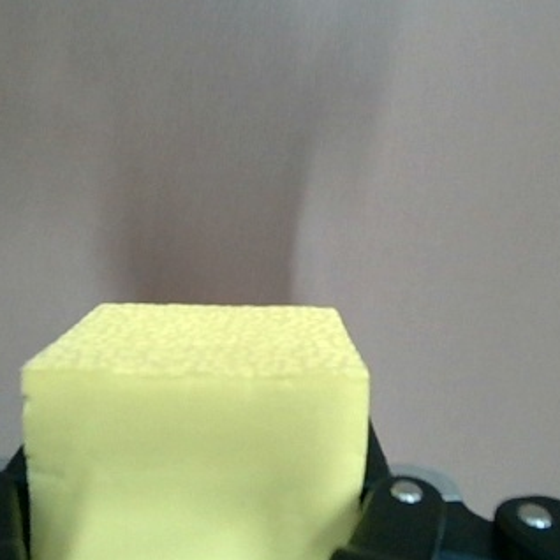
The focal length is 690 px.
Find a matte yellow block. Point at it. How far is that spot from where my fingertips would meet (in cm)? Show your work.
Where the fingertips would meet: pixel (211, 448), depth ≈ 16.4 cm
Matte yellow block: pixel (196, 434), depth ≈ 11.4 cm
Ahead = object depth − fingertip depth = 11.4 − 16.4 = -5.0 cm
Right of the fingertips ≈ 0.1 cm
Down from the fingertips ≈ -2.2 cm
Distance = √(ahead² + right² + down²) = √((-5.0)² + 0.1² + (-2.2)²) = 5.5 cm
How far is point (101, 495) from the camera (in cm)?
11.5
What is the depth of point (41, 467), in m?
0.115
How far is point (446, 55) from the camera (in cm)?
23.7
